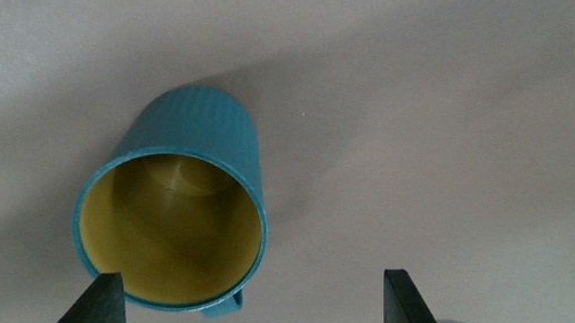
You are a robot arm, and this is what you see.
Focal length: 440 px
Estimate the left/right move needed to align the gripper with the cup. Report lengths in centimeters. Digits only. Use signs: + is right.

-5.2

How far must I push the gripper forward so the fingertips line up with the cup in centimeters? Digits only.

8.5

